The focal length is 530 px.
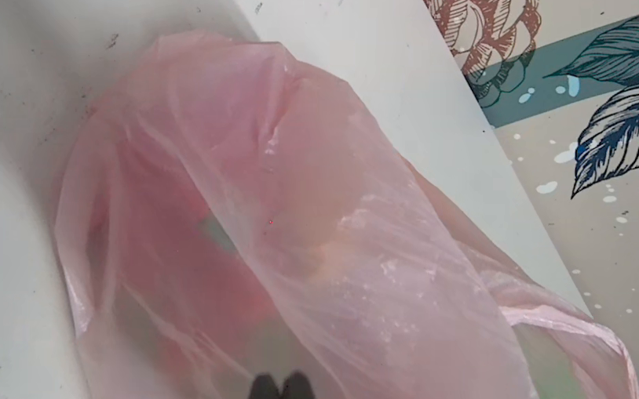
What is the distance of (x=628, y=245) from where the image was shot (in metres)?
0.795

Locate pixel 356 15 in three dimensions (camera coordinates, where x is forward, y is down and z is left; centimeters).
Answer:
(48.9, -16.6, -3.5)

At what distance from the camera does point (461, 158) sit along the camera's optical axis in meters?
0.624

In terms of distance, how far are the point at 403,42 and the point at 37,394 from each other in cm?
44.7

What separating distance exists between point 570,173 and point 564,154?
32 mm

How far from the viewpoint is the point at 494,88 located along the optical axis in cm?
68.3

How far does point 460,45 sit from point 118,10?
47.4 centimetres

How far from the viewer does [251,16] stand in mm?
374

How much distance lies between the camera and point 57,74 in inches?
10.11

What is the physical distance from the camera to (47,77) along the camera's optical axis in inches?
9.96

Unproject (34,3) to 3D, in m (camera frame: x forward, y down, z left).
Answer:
(0.249, -0.094, 0.147)

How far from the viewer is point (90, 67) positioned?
271 millimetres

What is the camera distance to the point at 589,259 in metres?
0.837

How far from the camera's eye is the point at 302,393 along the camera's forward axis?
0.308 feet

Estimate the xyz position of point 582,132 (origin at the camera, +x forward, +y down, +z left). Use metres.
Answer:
(0.690, -0.085, -0.328)
